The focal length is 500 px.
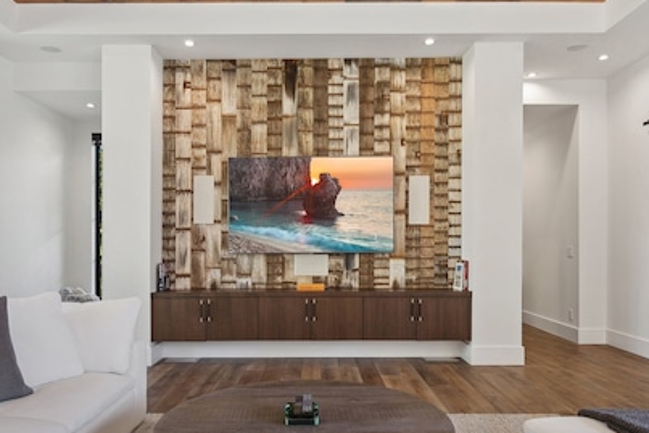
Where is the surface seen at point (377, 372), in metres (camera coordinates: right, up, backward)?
(0.46, -1.36, -4.25)

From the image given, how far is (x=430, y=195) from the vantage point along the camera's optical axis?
16.6 ft

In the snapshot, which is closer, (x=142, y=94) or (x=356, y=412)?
(x=356, y=412)

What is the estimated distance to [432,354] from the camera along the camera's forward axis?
4.82 m

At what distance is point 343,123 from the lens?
5.14 metres

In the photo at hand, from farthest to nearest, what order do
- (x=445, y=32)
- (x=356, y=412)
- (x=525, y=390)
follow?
(x=445, y=32) → (x=525, y=390) → (x=356, y=412)

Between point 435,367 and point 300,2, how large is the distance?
3427 millimetres

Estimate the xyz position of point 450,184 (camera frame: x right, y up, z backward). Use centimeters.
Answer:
(126, 31, -506)

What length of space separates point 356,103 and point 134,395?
3.48 metres

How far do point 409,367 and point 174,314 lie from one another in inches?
87.4

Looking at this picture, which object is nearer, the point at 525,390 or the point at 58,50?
the point at 525,390

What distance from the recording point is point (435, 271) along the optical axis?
499cm

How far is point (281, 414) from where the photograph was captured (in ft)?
6.44

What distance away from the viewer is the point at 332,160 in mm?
5048

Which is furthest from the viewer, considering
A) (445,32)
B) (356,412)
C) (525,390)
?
(445,32)

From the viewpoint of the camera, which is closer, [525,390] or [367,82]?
[525,390]

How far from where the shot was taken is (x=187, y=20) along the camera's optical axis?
4.56m

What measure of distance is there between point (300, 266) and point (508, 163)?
2.20 m

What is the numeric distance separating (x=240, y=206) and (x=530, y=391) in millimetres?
3086

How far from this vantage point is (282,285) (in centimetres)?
504

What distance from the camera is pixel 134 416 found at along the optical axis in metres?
2.75

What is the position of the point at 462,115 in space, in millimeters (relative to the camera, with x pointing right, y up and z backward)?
(1368, 984, -5028)

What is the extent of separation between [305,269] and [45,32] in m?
3.12
